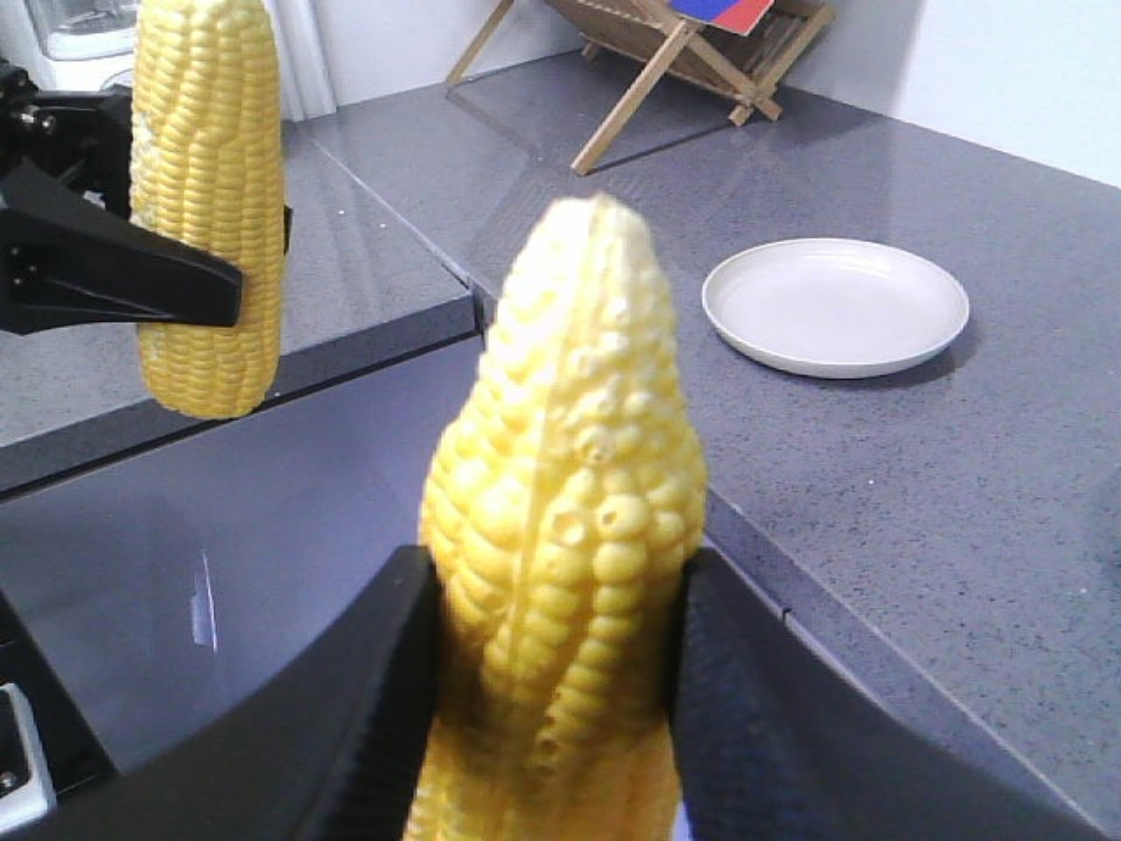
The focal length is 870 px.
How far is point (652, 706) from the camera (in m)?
0.11
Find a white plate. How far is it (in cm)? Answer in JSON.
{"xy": [818, 307], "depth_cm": 75.7}
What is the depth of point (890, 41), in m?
1.09
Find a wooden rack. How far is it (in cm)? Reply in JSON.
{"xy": [741, 69], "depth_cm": 114.8}
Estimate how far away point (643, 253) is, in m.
0.10
